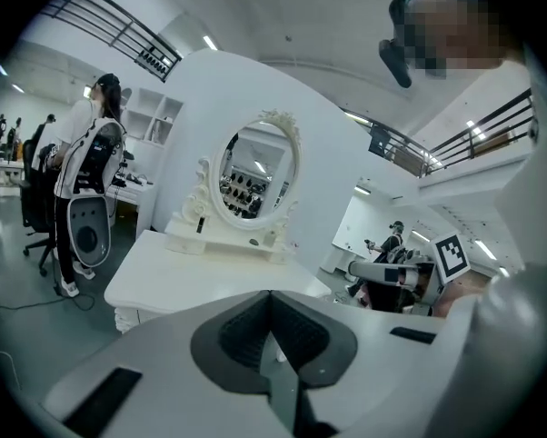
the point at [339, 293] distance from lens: 2.32 m
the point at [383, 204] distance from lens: 3.27 m
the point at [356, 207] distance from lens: 3.44 m
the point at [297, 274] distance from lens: 0.79 m
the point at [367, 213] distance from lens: 3.37 m
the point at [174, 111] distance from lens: 1.20 m
